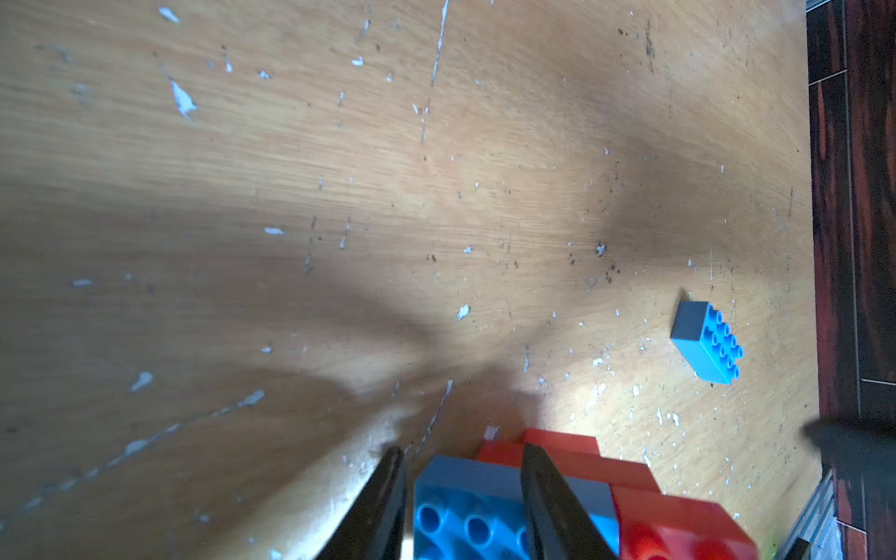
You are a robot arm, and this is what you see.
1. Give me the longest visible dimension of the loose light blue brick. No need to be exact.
7 centimetres
